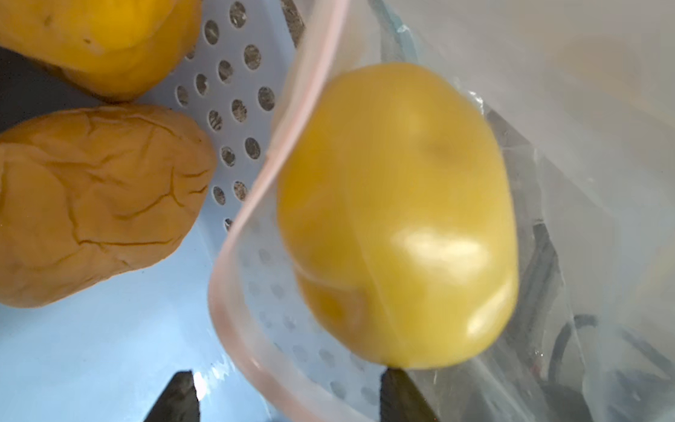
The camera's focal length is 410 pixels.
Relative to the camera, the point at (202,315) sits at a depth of 18.9 centimeters.
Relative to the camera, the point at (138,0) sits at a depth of 9.0 centimeters.
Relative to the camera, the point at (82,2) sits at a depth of 8.4 centimeters.
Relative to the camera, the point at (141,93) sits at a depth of 12.2 centimeters.
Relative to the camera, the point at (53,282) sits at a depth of 10.8 centimeters.
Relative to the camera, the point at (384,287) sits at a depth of 9.3 centimeters.
